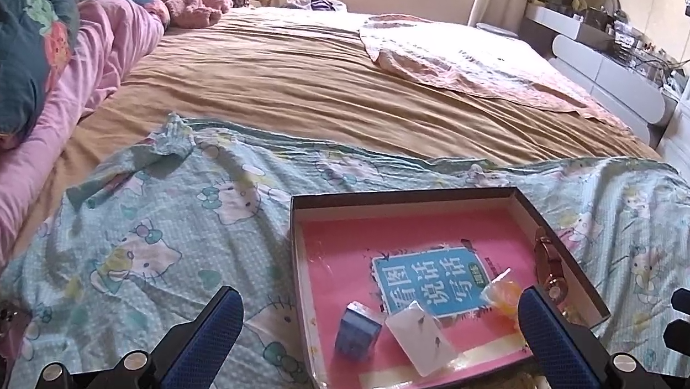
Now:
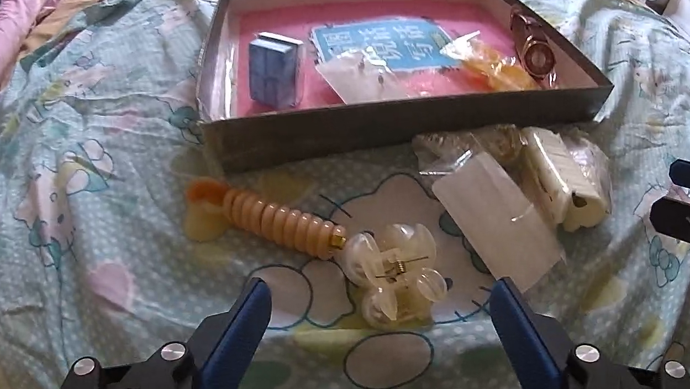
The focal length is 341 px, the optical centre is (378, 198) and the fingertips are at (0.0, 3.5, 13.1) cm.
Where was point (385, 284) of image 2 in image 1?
out of view
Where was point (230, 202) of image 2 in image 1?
out of view
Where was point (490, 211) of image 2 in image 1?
out of view
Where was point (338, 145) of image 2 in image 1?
out of view
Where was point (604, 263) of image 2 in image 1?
out of view
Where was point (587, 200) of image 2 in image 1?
out of view
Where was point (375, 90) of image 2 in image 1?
[433, 351]
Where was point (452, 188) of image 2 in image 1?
out of view
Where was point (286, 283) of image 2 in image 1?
out of view
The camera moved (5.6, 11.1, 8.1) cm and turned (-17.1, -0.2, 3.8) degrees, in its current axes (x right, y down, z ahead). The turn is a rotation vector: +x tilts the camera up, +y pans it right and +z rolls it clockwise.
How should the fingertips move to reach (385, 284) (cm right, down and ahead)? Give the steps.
Same point in image 1: out of view, so can't triangulate
Estimated depth ≈ 13.0 cm
Right of the camera = (x − centre x) × depth ÷ focal length = (385 − 378) × 13.0 ÷ 341 = 0.3 cm
Down from the camera = (y − centre y) × depth ÷ focal length = (284 − 198) × 13.0 ÷ 341 = 3.3 cm
Offset = (right, down, depth) − fingertips = (0.3, 3.3, 13.0) − (0.0, 3.5, 13.1) = (0.3, -0.2, -0.1) cm
Between the fingers? yes
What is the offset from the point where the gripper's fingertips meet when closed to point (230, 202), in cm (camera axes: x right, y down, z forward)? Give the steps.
Same point in image 1: out of view, so can't triangulate
Estimated depth ≈ 15.3 cm
Right of the camera ≈ -7.1 cm
Down from the camera ≈ 0.2 cm
Offset = (right, down, depth) − fingertips = (-7.1, 0.2, 15.3) − (0.0, 3.5, 13.1) = (-7.1, -3.3, 2.2) cm
Between the fingers? no
